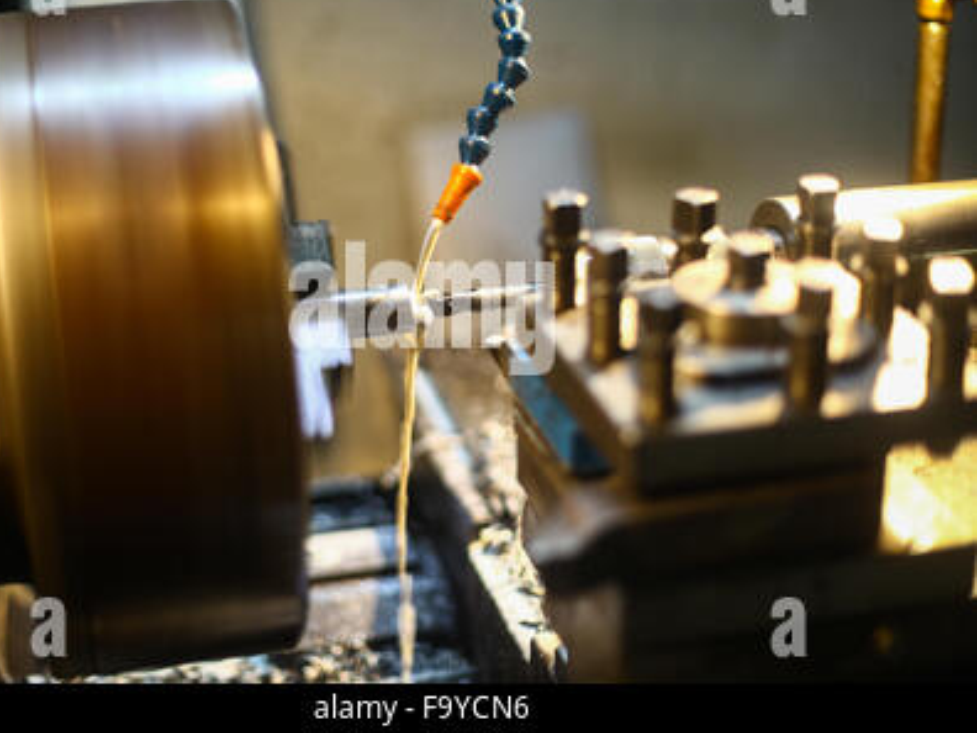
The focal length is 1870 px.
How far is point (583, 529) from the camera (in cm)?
67.1
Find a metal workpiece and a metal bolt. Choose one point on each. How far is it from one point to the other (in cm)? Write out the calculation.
Metal workpiece: pixel (146, 331), depth ≈ 68.1 cm
Metal bolt: pixel (657, 354), depth ≈ 65.6 cm
Offset across the image ≈ 18.3 cm
Depth offset = 68.1 − 65.6 = 2.5 cm
Straight-line distance = √(offset across the image² + depth offset²) = √(18.3² + 2.5²) = 18.5 cm
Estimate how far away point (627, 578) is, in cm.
68.9
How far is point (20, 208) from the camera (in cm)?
68.1
